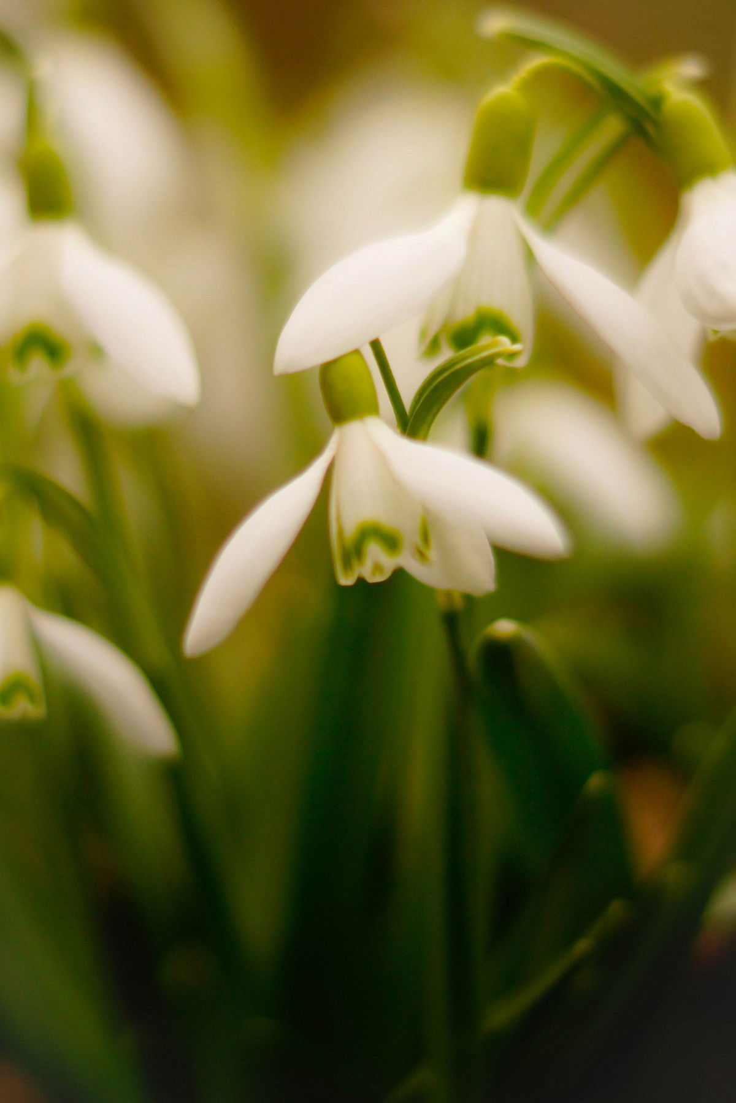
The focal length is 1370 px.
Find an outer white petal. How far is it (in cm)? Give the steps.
Location: (631, 336)
Opposite edges: (521, 223), (719, 432)
Size in pixels = √((719 − 521)² + (432 − 223)²) = 288 px
Physical size ≈ 2.2 cm
Depth = focal length × physical size ÷ size in pixels = 1370 × 2.2 ÷ 288 = 10.5 cm
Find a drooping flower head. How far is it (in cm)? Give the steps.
Location: (486, 280)
Opposite edges: (337, 264), (701, 376)
Size in pixels = √((701 − 337)² + (376 − 264)²) = 381 px
Physical size ≈ 2.9 cm
Depth = focal length × physical size ÷ size in pixels = 1370 × 2.9 ÷ 381 = 10.4 cm
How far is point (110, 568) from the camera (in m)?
0.125
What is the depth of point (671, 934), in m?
0.140
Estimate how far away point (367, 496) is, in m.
0.105
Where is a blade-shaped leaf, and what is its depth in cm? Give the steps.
Location: (576, 57)
Opposite edges: (492, 11), (655, 115)
Size in pixels = √((655 − 492)² + (115 − 11)²) = 193 px
Physical size ≈ 1.6 cm
Depth = focal length × physical size ÷ size in pixels = 1370 × 1.6 ÷ 193 = 11.4 cm
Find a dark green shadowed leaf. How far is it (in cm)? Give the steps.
Location: (533, 733)
Opposite edges: (505, 620), (549, 854)
Size in pixels = √((549 − 505)² + (854 − 620)²) = 238 px
Physical size ≈ 2.2 cm
Depth = focal length × physical size ÷ size in pixels = 1370 × 2.2 ÷ 238 = 12.7 cm
